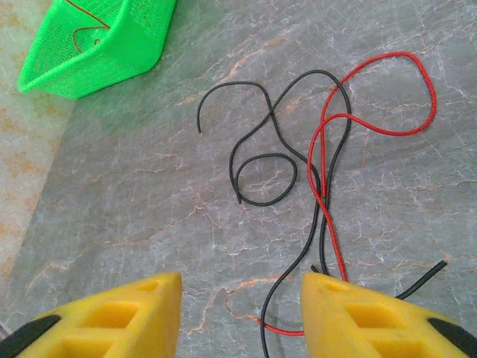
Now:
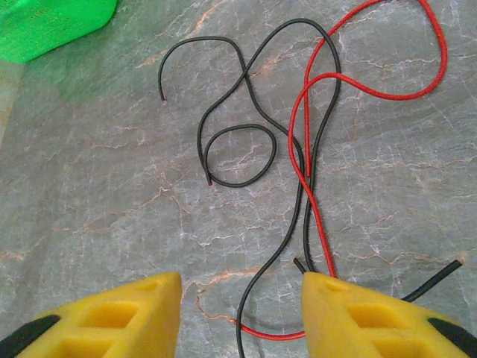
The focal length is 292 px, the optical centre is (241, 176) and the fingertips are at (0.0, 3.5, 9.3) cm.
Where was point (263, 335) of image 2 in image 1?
[284, 331]
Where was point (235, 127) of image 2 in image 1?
[262, 156]
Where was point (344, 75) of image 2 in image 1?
[353, 115]
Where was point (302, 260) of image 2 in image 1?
[318, 267]
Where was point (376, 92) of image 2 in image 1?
[379, 129]
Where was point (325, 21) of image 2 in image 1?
[338, 72]
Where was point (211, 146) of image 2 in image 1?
[241, 171]
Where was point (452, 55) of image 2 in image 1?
[440, 101]
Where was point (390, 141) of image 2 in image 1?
[392, 168]
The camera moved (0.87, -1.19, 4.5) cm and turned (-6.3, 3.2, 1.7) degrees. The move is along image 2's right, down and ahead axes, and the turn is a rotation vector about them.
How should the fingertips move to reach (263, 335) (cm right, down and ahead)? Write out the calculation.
In image 1: (284, 331)
Lens distortion: small
With the camera's turn undone = (284, 331) rotated by (6.3, -3.2, -1.7) degrees = (270, 290)
Shift in y = 290 - 335 = -45 px
Pixels from centre = 290 - 176 = 114 px
Depth = (focal length * move down - pixels from centre * move ahead) / shift = (292 * (-1.19) - 114 * 4.5) / (-45) = (-347.48 - 513) / (-45) = -860.48 / (-45) = 19.1 cm
Right of the camera = (x - centre x) * depth / focal length = (263 - 241) * 19.1 / 292 = 1.4 cm
Down from the camera = (y - centre y) * depth / focal length = (335 - 176) * 19.1 / 292 = 10.4 cm
Offset = (right, down, depth) - fingertips = (1.4, 10.4, 19.1) - (0.0, 3.5, 9.3) = (1.4, 6.9, 9.8) cm
If I closed now, would that point be between the fingertips? no
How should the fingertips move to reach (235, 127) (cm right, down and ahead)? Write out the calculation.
In image 1: (262, 156)
Lens distortion: small, but the shift is too small to rely on once the turn is undone
Depth by eye ≈ 24.4 cm
Right of the camera = (x - centre x) * depth / focal length = (235 - 241) * 24.4 / 292 = -0.5 cm
Down from the camera = (y - centre y) * depth / focal length = (127 - 176) * 24.4 / 292 = -4.1 cm
Offset = (right, down, depth) - fingertips = (-0.5, -4.1, 24.4) - (0.0, 3.5, 9.3) = (-0.5, -7.6, 15.1) cm
If I closed now, would that point be between the fingertips? no
